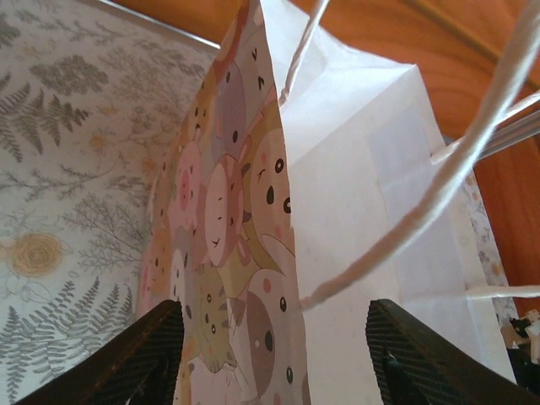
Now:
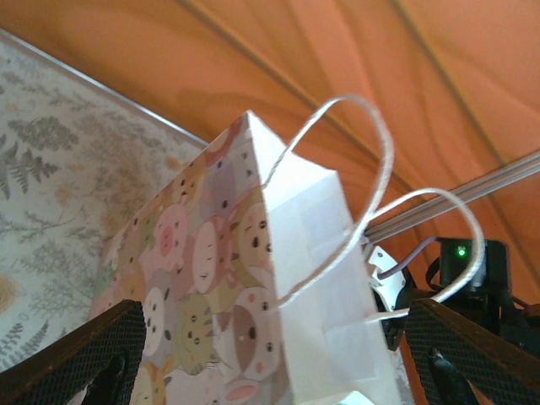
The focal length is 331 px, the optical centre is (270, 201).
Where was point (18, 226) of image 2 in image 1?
[55, 182]
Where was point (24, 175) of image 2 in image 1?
[54, 126]
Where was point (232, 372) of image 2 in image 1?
[249, 389]
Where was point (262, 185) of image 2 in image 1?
[280, 98]
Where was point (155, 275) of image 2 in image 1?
[177, 234]
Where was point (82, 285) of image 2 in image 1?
[129, 238]
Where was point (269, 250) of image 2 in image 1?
[288, 209]
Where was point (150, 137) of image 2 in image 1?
[189, 64]
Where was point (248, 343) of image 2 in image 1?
[264, 355]
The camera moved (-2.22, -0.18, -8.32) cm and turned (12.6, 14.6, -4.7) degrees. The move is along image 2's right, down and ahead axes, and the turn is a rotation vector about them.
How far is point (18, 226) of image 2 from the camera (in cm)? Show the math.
In image 1: (55, 182)
Lens distortion: small
Without the rotation = (55, 182) rotated by (-12.6, -14.6, 4.7) degrees = (-95, 234)
Disparity in x = -95 - 18 = -113 px
Pixels from centre = -95 - 270 = -365 px
Depth = (focal length × move right - pixels from centre × move ahead) / disparity = (331 × (-2.22) - (-365) × (-8.32)) / (-113) = (-734.82 - 3036.8) / (-113) = -3771.62 / (-113) = 33.4 cm
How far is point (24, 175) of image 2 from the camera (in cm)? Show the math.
In image 1: (54, 126)
Lens distortion: small
Without the rotation = (54, 126) rotated by (-12.6, -14.6, 4.7) degrees = (-76, 167)
Disparity in x = -76 - 24 = -100 px
Pixels from centre = -76 - 270 = -346 px
Depth = (focal length × move right - pixels from centre × move ahead) / disparity = (331 × (-2.22) - (-346) × (-8.32)) / (-100) = (-734.82 - 2878.72) / (-100) = -3613.54 / (-100) = 36.1 cm
